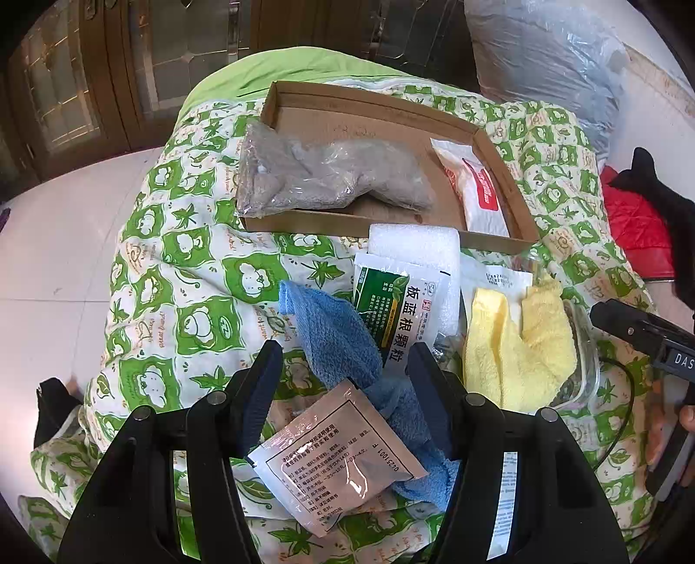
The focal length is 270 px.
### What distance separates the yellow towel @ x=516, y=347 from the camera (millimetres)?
154 millimetres

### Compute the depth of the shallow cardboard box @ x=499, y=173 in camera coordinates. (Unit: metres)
0.29 metres

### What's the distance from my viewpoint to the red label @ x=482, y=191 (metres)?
0.24 metres

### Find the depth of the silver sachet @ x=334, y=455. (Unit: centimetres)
11 centimetres

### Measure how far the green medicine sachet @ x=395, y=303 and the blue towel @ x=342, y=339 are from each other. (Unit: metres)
0.05 metres

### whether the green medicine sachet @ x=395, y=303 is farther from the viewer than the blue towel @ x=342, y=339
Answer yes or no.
yes

